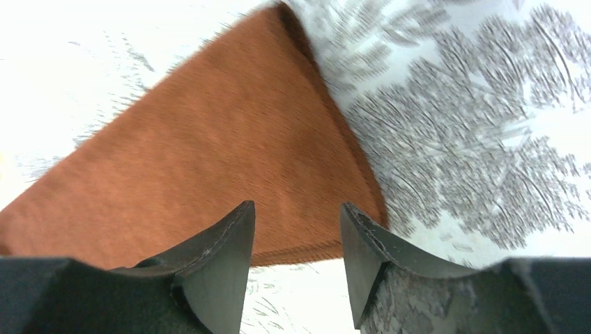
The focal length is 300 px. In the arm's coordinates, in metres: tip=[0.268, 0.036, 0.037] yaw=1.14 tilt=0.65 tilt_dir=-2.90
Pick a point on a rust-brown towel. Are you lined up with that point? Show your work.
Rust-brown towel: pixel (235, 135)
Spot straight below the gripper: (322, 179)
Gap right in the picture: about -0.058 m
Gap up in the picture: about 0.022 m
Picture right, in the arm's axes = (cos(yaw), sin(yaw)) = (cos(1.14), sin(1.14)) = (0.418, 0.909)
Picture up, in the arm's axes = (-sin(yaw), cos(yaw)) = (-0.909, 0.418)
Move = gap right * picture right + gap up * picture up = -0.058 * (0.418, 0.909) + 0.022 * (-0.909, 0.418) = (-0.044, -0.044) m
Goal = tip + move = (0.268, 0.036) + (-0.044, -0.044) = (0.224, -0.008) m
Length of the move = sqrt((-0.044)^2 + (-0.044)^2) = 0.062 m
Lined up (within 0.02 m)? 0.062 >= 0.02, so no
